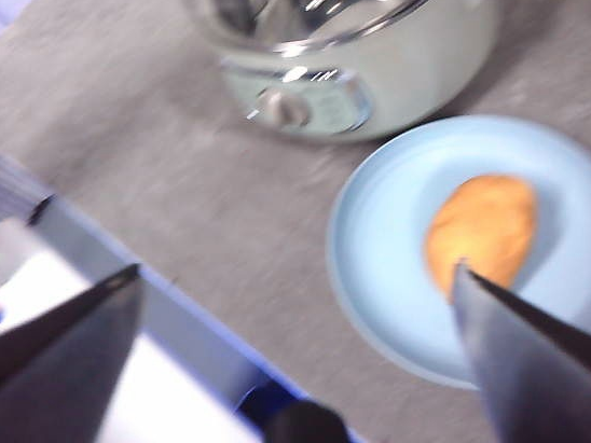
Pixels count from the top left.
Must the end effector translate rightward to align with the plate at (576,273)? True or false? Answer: True
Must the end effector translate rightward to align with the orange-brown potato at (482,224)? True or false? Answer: True
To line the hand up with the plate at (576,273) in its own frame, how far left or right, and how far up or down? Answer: 18.4 cm right, 10.1 cm down.
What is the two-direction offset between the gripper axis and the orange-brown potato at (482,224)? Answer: 11.5 cm right, 6.2 cm down.
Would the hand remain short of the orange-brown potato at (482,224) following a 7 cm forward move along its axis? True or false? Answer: True
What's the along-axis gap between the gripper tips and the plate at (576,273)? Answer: Approx. 16.4 cm.
